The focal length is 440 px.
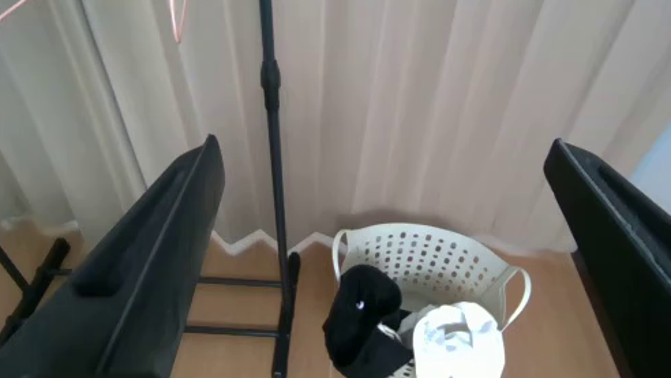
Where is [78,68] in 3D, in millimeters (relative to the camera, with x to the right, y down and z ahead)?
(-621, -291, 1086)

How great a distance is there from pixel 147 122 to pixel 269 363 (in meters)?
0.727

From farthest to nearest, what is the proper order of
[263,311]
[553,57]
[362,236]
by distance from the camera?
[263,311] → [362,236] → [553,57]

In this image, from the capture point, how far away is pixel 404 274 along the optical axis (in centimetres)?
134.7

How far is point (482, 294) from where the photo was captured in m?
1.181

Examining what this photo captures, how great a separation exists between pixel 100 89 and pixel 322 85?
523mm

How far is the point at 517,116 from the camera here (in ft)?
3.663

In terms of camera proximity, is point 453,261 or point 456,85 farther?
point 453,261

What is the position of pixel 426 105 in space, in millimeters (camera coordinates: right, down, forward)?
(228, -209, 1099)

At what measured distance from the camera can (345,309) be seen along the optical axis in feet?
3.186

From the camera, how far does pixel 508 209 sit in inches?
54.67

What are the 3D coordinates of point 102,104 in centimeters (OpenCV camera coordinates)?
(-56.1, -20.5, 108.7)

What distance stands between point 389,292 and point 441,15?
619mm

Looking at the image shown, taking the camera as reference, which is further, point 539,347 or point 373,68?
point 539,347

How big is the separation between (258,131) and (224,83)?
16.4 cm

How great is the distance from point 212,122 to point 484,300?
0.851 m

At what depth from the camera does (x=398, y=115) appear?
1145 millimetres

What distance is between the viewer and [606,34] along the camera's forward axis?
938mm

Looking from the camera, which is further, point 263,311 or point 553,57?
point 263,311

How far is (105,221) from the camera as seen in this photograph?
1.454 m

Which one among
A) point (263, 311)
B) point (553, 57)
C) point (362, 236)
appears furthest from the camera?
point (263, 311)

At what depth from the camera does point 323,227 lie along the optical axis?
1516 millimetres

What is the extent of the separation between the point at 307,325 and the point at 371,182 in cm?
46.6
